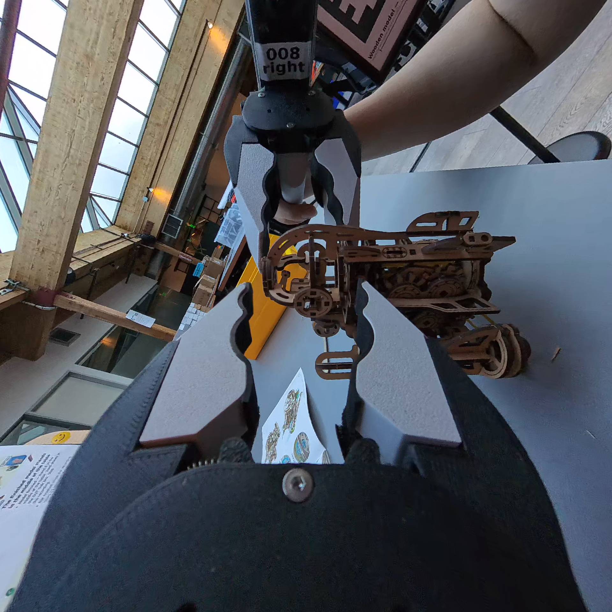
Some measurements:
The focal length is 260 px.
Check whether the distance from the camera to the point at (366, 115) is below 20 centimetres.

no

Find the distance between the point at (35, 132) and the camera. [centimetres] Roughly is fine. Just the number.

452

Given the point at (203, 409) and the point at (27, 223), return the one farther from the camera.

point at (27, 223)

Checking: how far is the point at (469, 404) from the point at (366, 115)? [centimetres] Roughly is fine. Just the number.

30

